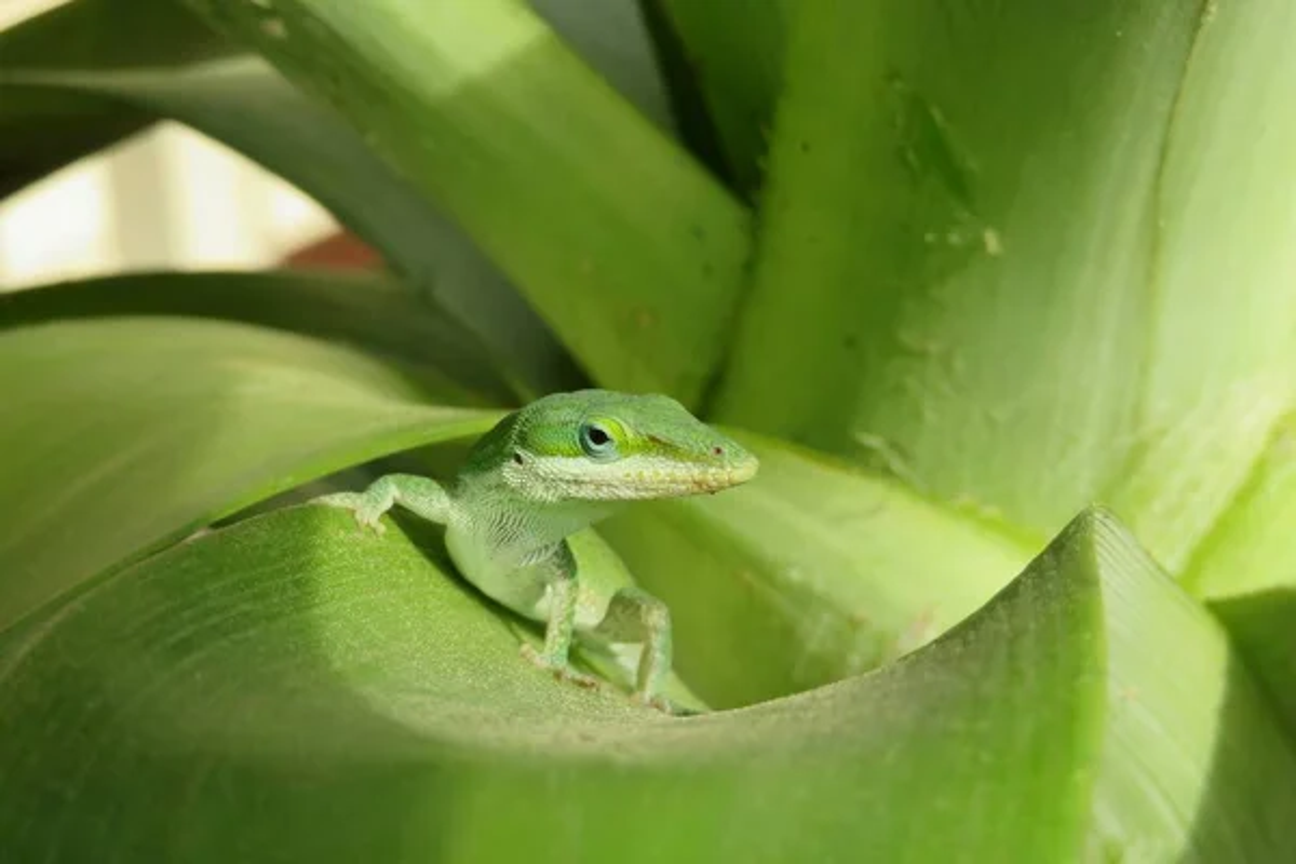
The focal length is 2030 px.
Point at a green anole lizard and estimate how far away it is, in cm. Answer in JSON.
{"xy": [560, 504], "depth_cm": 15.0}
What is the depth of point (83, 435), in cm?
12.3
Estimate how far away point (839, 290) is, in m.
0.128
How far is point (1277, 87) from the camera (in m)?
0.118
